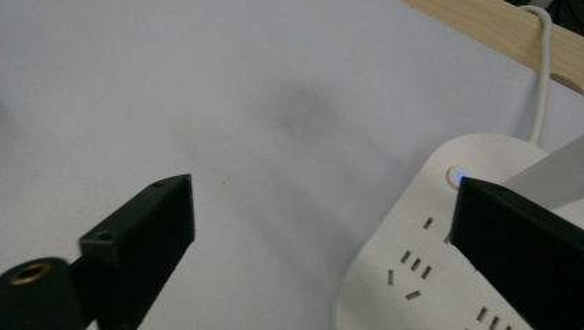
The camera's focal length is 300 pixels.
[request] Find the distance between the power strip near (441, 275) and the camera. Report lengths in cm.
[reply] around 15.7 cm
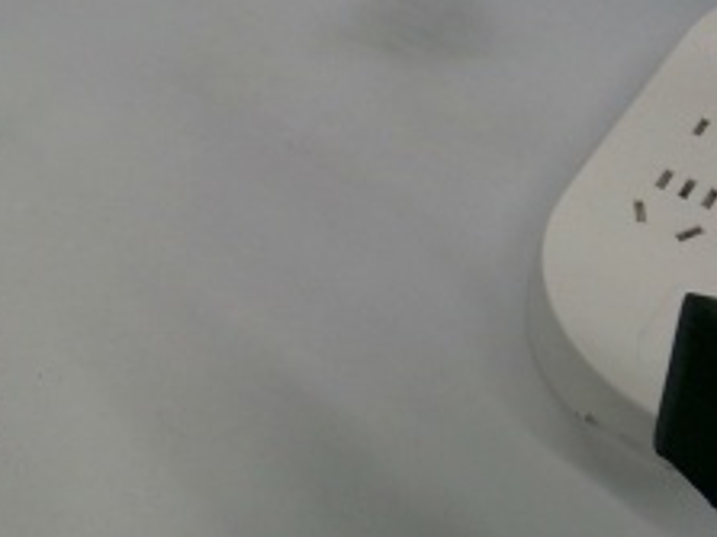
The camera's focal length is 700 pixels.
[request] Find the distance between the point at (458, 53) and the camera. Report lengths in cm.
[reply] around 29.0 cm
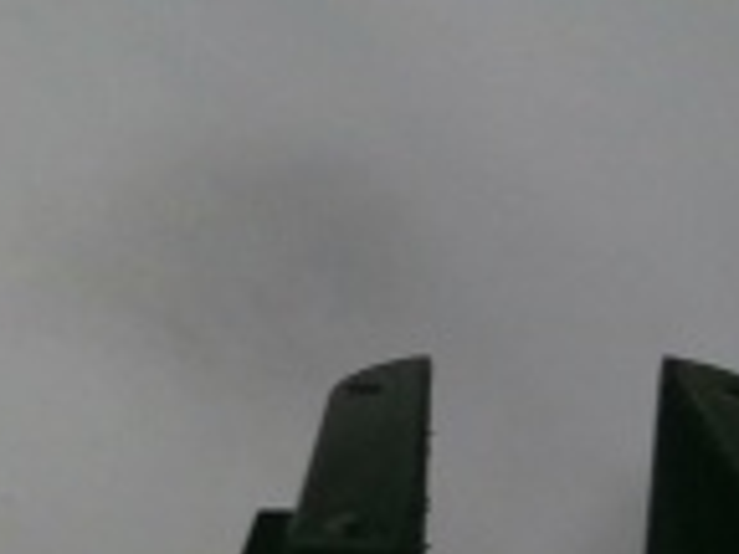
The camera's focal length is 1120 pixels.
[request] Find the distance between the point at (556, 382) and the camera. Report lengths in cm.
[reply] around 21.4 cm
